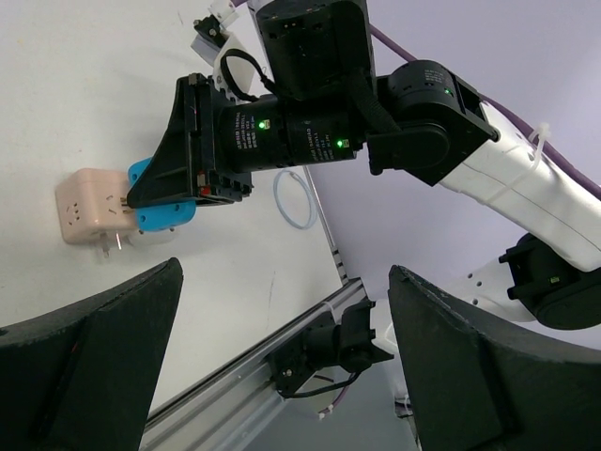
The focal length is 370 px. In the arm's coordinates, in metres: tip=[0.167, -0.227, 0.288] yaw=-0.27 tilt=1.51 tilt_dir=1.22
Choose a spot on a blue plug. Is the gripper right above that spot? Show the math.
Blue plug: pixel (157, 218)
Spot straight below the gripper: (2, 362)
Offset right in the image ≈ 0.038 m
Offset up in the image ≈ 0.120 m
Image right, in the arm's axes = (cos(yaw), sin(yaw)) = (cos(-0.27), sin(-0.27)) = (0.964, -0.267)
Image up, in the arm's axes = (-sin(yaw), cos(yaw)) = (0.267, 0.964)
Move = offset right · image right + offset up · image up = 0.038 · (0.964, -0.267) + 0.120 · (0.267, 0.964) = (0.069, 0.106) m
New position = tip + move = (0.167, -0.227) + (0.069, 0.106) = (0.236, -0.121) m
Length of the move = √(0.069² + 0.106²) = 0.126 m
Lined up (within 0.02 m)? 0.126 ≥ 0.02, so no
